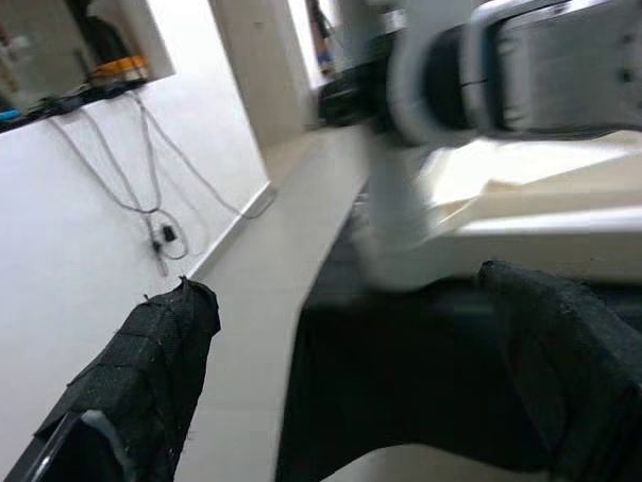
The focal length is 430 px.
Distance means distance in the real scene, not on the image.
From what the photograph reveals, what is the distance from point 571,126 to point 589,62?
0.83 inches

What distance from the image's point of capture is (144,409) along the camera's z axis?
0.219 ft

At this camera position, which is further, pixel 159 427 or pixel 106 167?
pixel 106 167

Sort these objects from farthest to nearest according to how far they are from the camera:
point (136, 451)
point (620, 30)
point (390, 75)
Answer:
point (390, 75), point (620, 30), point (136, 451)

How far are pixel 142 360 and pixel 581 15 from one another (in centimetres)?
15.4

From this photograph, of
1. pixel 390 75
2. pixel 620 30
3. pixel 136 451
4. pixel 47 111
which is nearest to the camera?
pixel 136 451

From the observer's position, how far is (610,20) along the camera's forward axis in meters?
0.13

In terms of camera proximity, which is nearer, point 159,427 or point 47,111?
point 159,427

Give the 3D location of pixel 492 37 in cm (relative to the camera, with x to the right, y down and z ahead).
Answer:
(6.2, -7.3, 15.5)

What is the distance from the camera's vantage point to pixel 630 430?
60mm

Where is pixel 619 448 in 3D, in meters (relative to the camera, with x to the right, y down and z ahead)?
(0.042, 0.029, 0.061)

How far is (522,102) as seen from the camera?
15.6 centimetres

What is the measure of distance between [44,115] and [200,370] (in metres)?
1.34

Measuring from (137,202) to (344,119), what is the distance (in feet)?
4.49

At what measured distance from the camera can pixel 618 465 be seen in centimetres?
6.2

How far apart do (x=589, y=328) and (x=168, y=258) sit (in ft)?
5.20

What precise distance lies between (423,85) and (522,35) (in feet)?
0.15

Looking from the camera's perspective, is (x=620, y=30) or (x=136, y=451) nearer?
(x=136, y=451)

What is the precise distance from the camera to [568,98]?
5.71 inches

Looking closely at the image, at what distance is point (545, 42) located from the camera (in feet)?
0.47

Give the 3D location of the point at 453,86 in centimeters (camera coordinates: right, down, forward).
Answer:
(5.4, -6.3, 17.6)

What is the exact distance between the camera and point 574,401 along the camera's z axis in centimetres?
6.9

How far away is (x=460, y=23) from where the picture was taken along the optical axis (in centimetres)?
17.3
